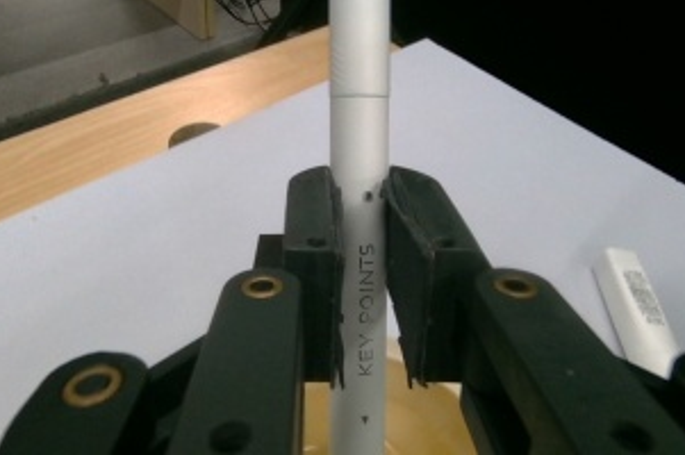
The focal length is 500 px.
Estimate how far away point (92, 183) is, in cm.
31.2
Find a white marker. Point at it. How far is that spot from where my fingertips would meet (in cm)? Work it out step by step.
Where the fingertips would meet: at (352, 214), depth ≈ 11.4 cm
White marker: at (640, 321), depth ≈ 25.5 cm
Ahead = object depth - fingertip depth = 25.5 - 11.4 = 14.1 cm
Right of the fingertips ≈ 16.2 cm
Down from the fingertips ≈ 6.5 cm
Total distance = sqrt(ahead^2 + right^2 + down^2) = sqrt(14.1^2 + 16.2^2 + 6.5^2) = 22.4 cm
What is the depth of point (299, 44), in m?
0.497
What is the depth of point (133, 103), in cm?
40.6
